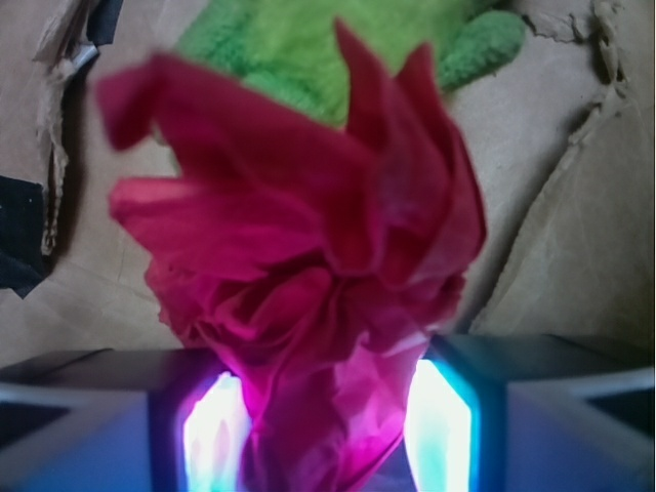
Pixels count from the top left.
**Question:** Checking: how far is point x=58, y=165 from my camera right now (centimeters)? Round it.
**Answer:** 7 cm

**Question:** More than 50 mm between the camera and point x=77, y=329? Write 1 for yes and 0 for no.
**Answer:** 1

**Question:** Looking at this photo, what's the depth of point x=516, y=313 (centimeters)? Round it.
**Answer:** 7 cm

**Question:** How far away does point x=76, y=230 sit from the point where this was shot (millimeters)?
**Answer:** 73 mm

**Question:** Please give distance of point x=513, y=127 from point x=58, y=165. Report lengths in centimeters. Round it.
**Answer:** 10 cm

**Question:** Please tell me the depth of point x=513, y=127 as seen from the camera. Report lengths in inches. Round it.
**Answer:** 3 in

